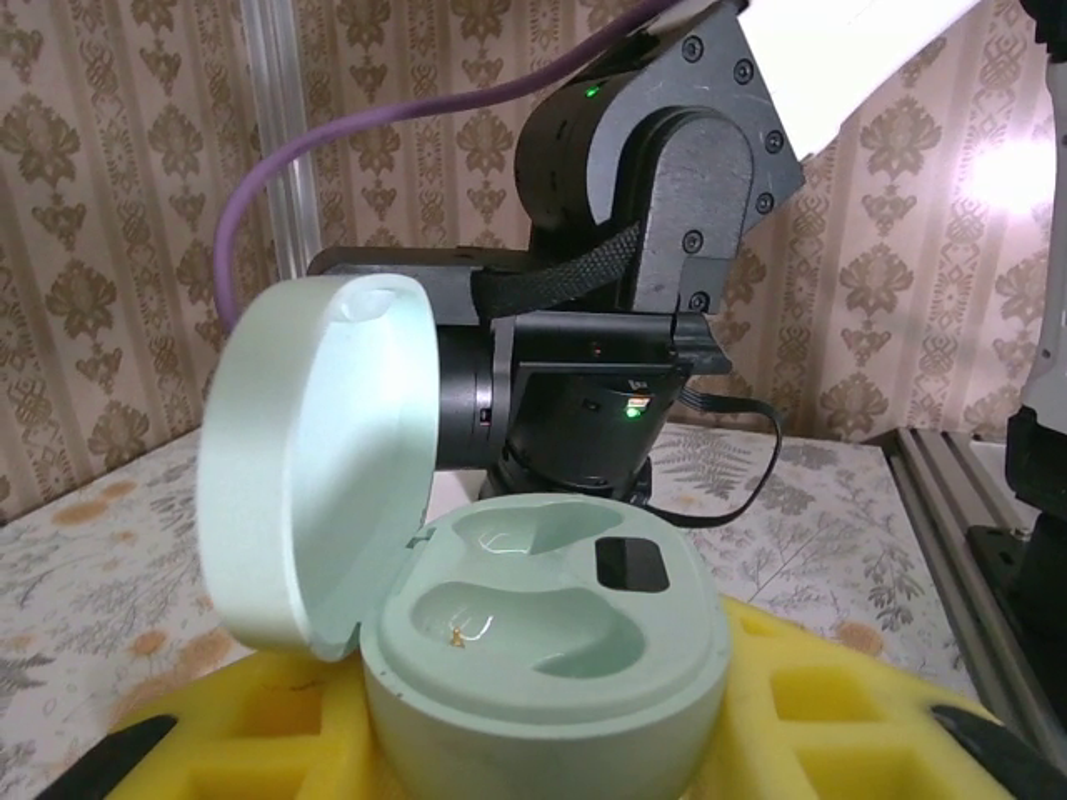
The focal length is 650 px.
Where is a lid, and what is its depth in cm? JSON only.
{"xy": [320, 415], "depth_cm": 7.4}
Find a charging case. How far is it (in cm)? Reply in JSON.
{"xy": [539, 634], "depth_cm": 6.6}
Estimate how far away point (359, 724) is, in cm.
6.0
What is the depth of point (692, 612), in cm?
6.6
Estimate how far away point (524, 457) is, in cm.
23.0
